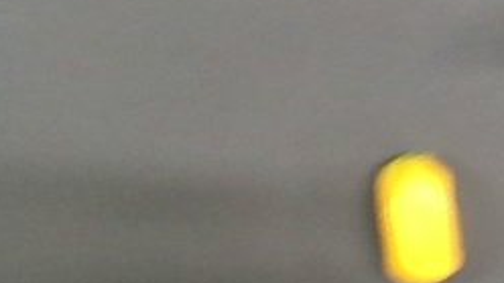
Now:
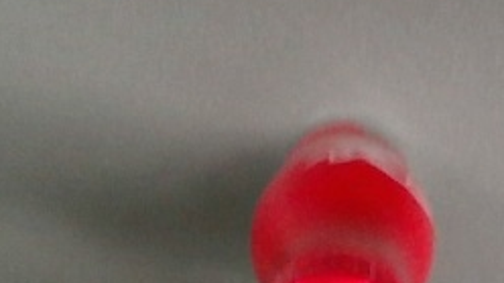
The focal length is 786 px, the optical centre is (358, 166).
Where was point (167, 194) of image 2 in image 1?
out of view
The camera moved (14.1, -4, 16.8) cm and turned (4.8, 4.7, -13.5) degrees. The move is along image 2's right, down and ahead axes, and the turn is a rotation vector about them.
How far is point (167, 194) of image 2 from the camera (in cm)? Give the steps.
Same point in image 1: out of view, so can't triangulate
Depth by eye ≈ 31.7 cm
